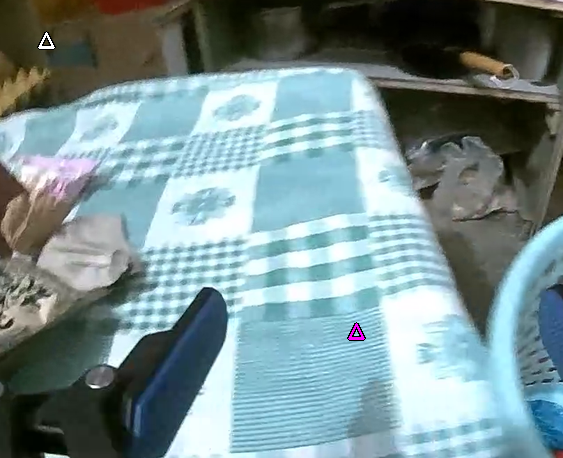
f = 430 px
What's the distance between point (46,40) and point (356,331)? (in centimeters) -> Straight line: 89.9 cm.
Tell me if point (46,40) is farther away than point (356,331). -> yes
